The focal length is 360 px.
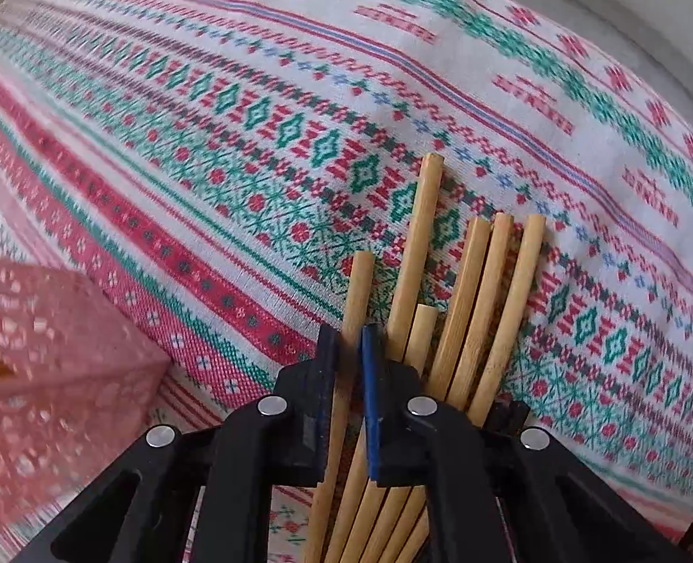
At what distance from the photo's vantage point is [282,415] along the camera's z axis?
0.267 ft

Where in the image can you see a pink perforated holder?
(21, 347)

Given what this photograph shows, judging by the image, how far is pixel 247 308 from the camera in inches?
5.42

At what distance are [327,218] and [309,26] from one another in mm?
97

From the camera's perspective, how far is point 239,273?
13.8cm

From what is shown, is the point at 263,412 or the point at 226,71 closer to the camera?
the point at 263,412

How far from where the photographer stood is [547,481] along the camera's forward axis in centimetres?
5.7

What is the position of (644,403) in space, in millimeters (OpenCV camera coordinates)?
(141, 63, 121)

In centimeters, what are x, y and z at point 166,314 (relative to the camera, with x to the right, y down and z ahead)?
(-7.7, 1.5, 14.1)

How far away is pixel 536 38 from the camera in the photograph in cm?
13.0

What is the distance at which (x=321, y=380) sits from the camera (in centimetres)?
9.7

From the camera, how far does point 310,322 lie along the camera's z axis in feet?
0.443

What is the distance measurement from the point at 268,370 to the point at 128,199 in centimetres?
10.3

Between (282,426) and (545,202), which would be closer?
(282,426)

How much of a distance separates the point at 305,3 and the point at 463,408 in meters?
0.199

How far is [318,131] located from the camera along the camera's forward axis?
0.447ft

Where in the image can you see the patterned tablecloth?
[238,102]

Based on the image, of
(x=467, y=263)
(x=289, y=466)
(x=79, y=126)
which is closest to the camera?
(x=289, y=466)

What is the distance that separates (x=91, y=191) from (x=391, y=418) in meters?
0.174
